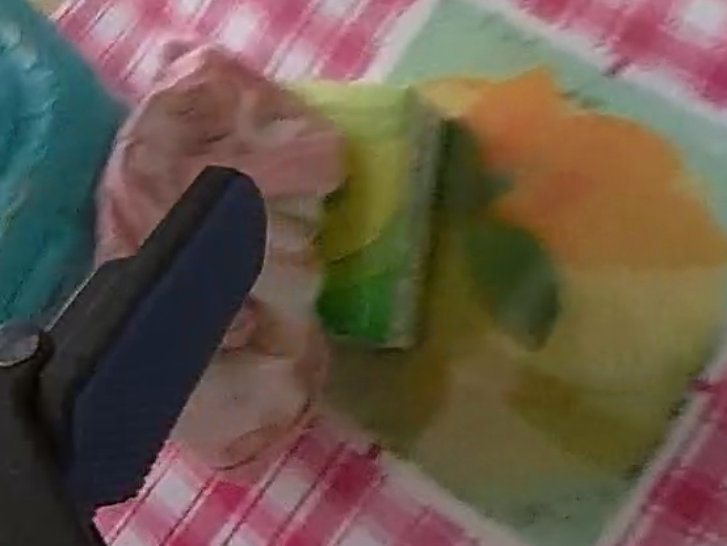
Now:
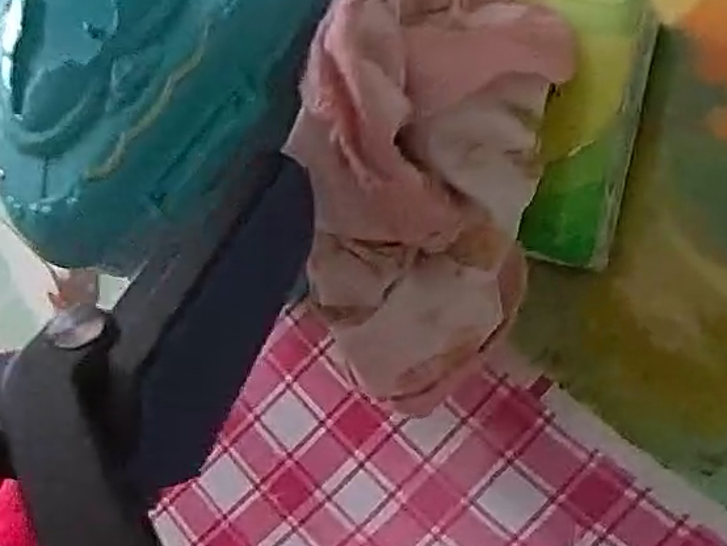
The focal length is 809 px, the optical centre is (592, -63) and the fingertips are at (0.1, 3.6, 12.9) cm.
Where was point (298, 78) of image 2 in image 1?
[96, 212]
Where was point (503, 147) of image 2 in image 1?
[277, 253]
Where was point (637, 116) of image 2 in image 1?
[427, 207]
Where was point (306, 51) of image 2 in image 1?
[99, 190]
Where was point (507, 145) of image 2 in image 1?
[281, 251]
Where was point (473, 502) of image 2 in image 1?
out of view
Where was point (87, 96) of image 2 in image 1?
out of view
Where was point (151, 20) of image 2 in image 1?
out of view
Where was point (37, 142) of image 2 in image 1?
out of view
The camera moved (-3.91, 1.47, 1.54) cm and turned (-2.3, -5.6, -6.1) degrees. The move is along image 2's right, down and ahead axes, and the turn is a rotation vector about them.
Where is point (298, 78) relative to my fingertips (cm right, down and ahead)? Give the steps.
Same point in image 1: (96, 212)
Lens distortion: too large to triangulate
Depth: about 12.9 cm
Right of the camera: about -5.0 cm
Down from the camera: about 2.4 cm
From the fingertips = (right, down, depth) - fingertips = (-5.0, 2.4, 12.9) - (0.1, 3.6, 12.9) = (-5.1, -1.2, 0.0) cm
Would closing now pinch that exact spot? no
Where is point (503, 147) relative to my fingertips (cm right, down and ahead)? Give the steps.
Same point in image 1: (277, 253)
Lens distortion: too large to triangulate
Depth: about 13.9 cm
Right of the camera = (x - centre x) * depth / focal length = (503 - 592) * 13.9 / 809 = -1.5 cm
Down from the camera = (y - centre y) * depth / focal length = (147 - (-63)) * 13.9 / 809 = 3.6 cm
From the fingertips = (right, down, depth) - fingertips = (-1.5, 3.6, 13.9) - (0.1, 3.6, 12.9) = (-1.6, 0.0, 1.0) cm
Would closing now pinch that exact spot? maybe
